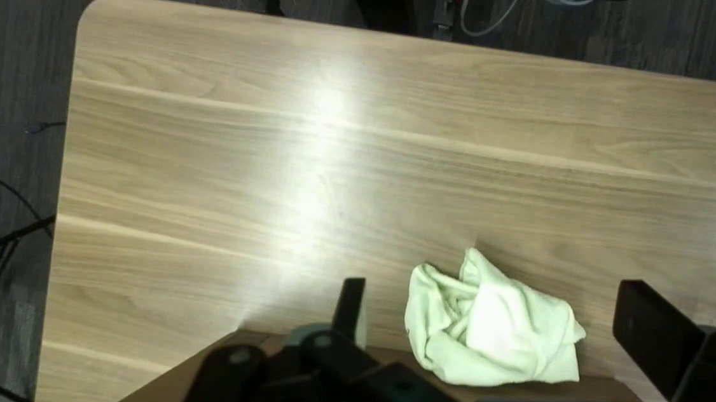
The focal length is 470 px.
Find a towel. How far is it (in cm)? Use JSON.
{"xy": [494, 331], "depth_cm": 49.3}
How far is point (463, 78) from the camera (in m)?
0.532
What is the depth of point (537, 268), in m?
0.535
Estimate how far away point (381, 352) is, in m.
0.560
